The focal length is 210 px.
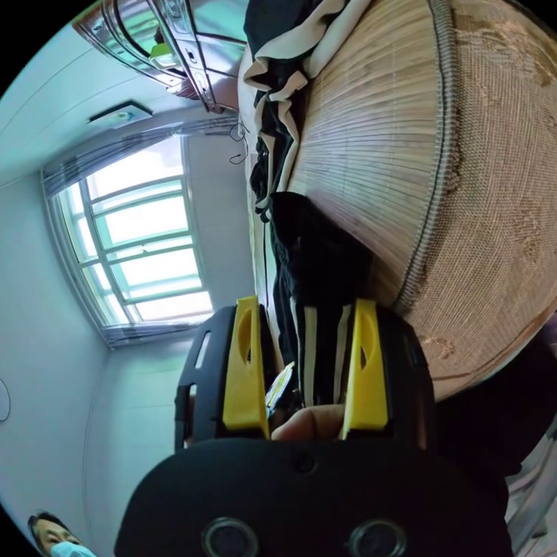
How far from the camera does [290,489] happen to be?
0.108 ft

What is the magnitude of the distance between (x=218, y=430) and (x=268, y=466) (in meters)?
0.024

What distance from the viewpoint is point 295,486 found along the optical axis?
0.033 metres

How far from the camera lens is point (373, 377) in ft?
0.211

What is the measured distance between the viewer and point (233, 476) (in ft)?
0.120

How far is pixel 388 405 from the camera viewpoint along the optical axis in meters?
0.054

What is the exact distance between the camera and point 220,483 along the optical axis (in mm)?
35

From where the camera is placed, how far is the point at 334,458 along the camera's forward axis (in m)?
0.038

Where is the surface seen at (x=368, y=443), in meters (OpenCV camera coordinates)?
(0.023, 0.044, 0.040)

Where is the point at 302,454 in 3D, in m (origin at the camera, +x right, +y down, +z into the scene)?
(0.005, 0.045, 0.041)

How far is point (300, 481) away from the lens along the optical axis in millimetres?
34

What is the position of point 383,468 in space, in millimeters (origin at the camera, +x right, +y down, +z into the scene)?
(25, 47, 32)

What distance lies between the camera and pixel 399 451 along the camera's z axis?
0.035 meters
